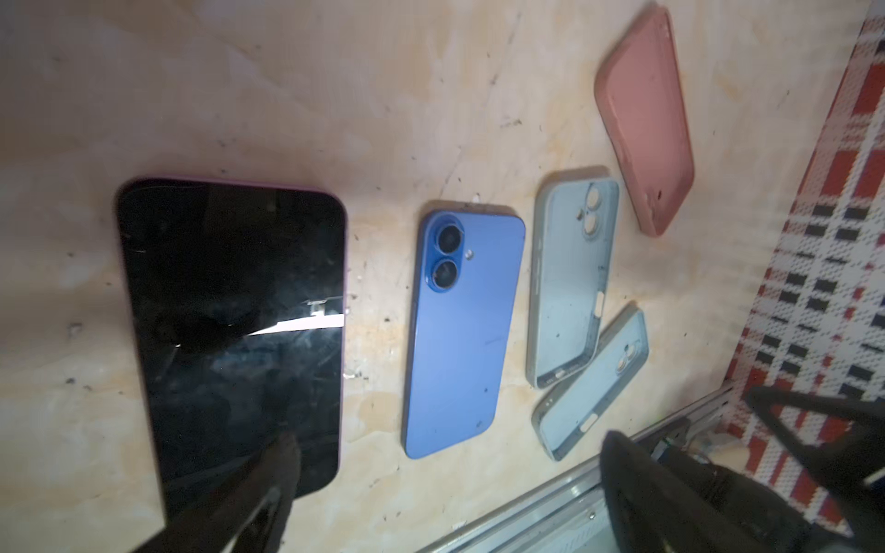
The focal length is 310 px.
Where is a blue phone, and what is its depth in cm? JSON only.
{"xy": [468, 244], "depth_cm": 17.3}
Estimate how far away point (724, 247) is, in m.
0.387
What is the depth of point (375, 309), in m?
0.162
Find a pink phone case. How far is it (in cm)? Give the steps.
Position in the image: (640, 104)
Opposite edges: (628, 31), (661, 234)
Span in pixels = sqrt((661 - 628)^2 + (234 - 31)^2) = 206 px
Real span ≈ 15.5 cm
Distance from the camera = focal length * real span / span in pixels = 310 * 15.5 / 206 = 23.3 cm
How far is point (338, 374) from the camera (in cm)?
15.1
